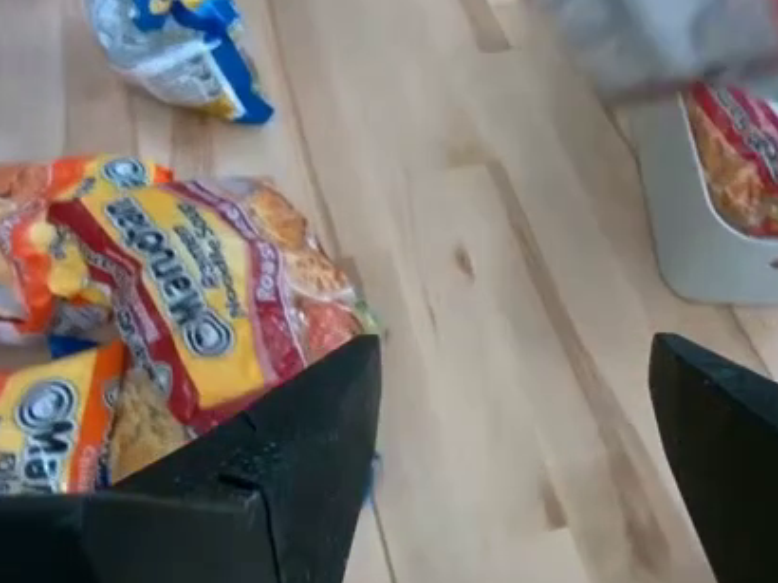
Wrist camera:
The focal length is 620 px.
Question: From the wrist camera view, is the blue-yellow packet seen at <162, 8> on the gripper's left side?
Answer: yes

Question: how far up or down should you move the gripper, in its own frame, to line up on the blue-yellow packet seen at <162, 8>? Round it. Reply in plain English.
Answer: Go 3 in up.

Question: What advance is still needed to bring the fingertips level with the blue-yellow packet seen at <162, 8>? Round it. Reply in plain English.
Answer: Estimated 11 in.

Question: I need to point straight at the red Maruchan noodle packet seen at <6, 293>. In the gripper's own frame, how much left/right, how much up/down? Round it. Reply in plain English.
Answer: Shift 9 in left and 2 in down.

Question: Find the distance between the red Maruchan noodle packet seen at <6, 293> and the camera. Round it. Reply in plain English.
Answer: Roughly 11 in from the viewpoint.

